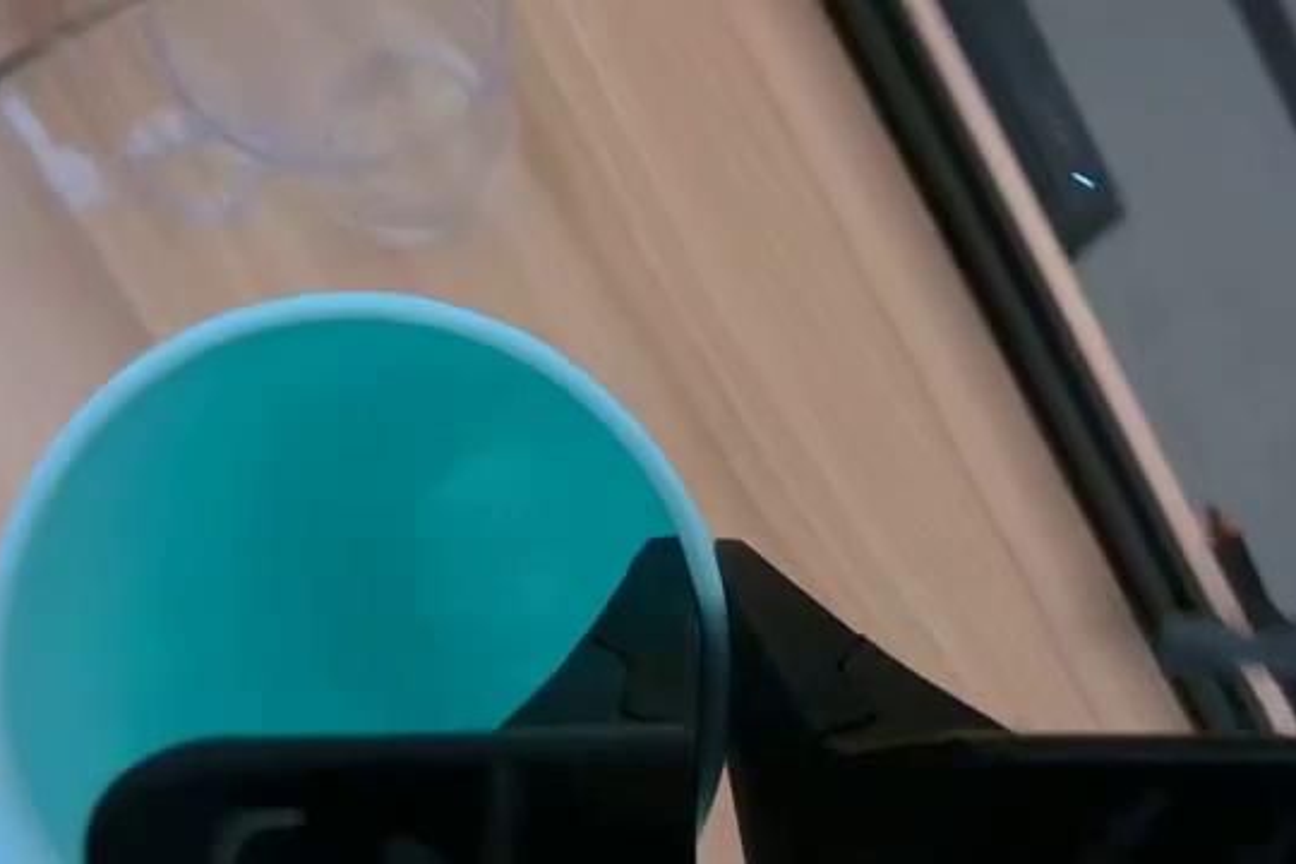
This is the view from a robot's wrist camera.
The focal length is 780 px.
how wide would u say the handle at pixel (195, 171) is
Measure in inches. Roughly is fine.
1 inch, roughly.

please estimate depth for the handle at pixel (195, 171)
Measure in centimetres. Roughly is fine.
Maybe 25 centimetres.

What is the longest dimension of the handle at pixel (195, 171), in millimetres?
It comes to about 43 millimetres.

